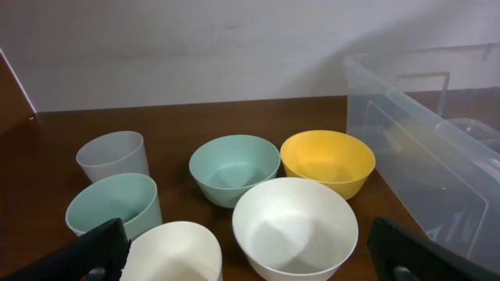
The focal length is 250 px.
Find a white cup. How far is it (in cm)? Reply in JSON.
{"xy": [174, 254], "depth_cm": 24.0}
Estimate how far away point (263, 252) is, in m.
0.258
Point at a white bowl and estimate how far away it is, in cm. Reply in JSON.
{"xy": [295, 223], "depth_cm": 28.4}
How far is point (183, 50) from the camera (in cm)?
56.1
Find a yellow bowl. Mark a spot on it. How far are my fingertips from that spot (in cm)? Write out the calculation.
Where the fingertips would meet: pixel (248, 230), depth ~ 9.5 cm
Yellow bowl: pixel (326, 157), depth ~ 38.9 cm
Ahead = object depth - fingertip depth = 38.9 - 9.5 = 29.4 cm
Right of the fingertips ~ 11.7 cm
Down from the fingertips ~ -0.9 cm
Total distance = sqrt(ahead**2 + right**2 + down**2) = sqrt(29.4**2 + 11.7**2 + (-0.9)**2) = 31.7 cm
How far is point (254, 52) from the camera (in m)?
0.562
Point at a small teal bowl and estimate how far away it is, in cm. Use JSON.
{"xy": [235, 162], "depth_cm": 39.3}
